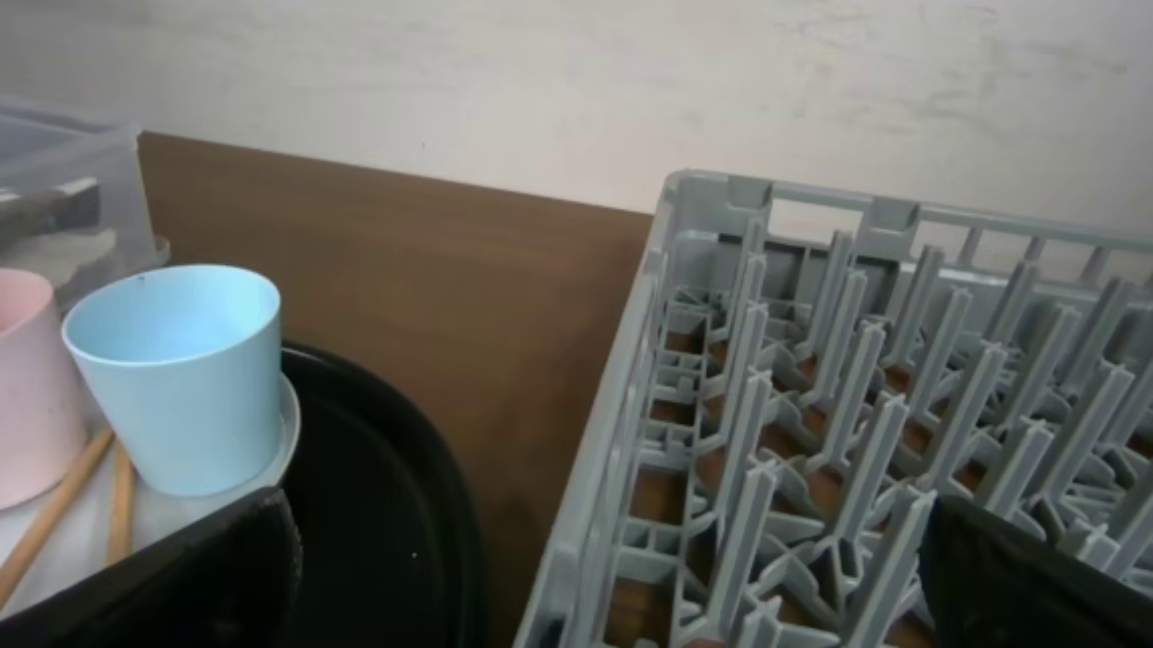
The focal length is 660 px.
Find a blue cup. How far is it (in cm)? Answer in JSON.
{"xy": [172, 337], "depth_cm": 29.6}
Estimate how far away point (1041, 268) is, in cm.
42.1
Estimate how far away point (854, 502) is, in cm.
28.2
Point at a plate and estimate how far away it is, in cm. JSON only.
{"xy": [73, 556], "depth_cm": 26.4}
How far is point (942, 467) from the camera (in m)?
0.33
